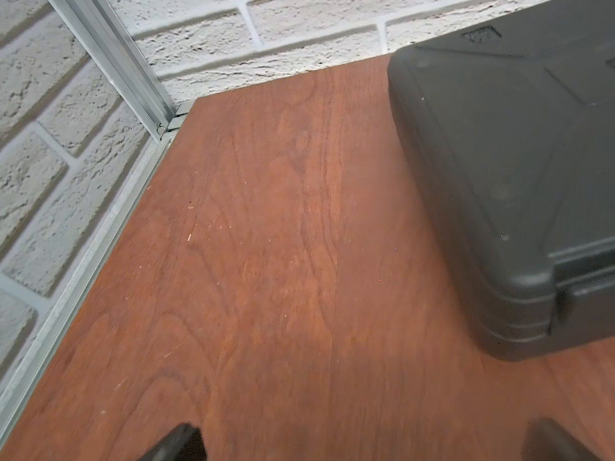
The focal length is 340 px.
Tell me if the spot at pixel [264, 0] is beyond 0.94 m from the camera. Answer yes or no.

No

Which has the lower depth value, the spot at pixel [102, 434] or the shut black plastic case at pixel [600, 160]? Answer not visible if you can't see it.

shut black plastic case at pixel [600, 160]

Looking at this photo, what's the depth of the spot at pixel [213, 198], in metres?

0.309

